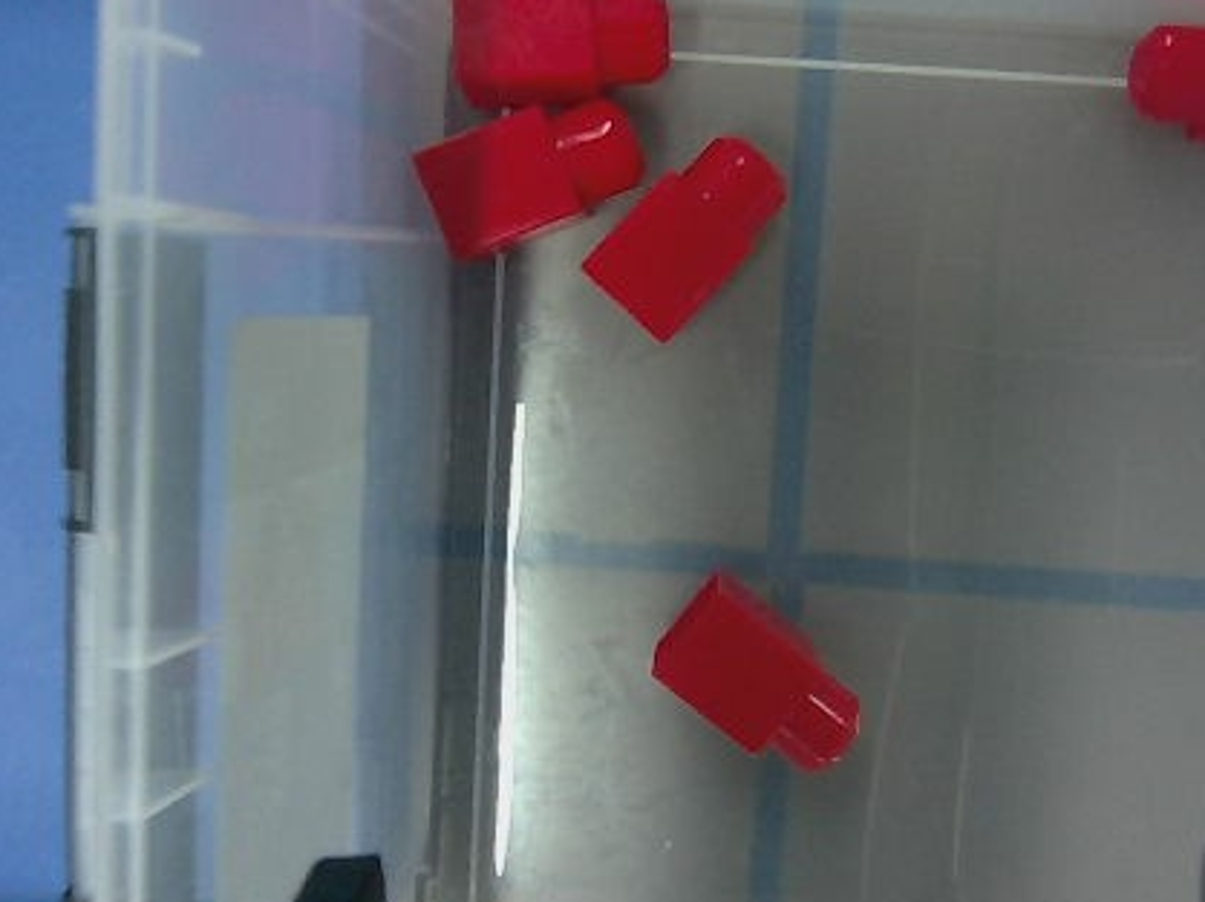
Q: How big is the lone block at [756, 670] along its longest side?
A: roughly 0.060 metres
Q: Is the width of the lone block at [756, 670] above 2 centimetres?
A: yes
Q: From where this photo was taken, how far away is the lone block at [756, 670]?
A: roughly 0.370 metres
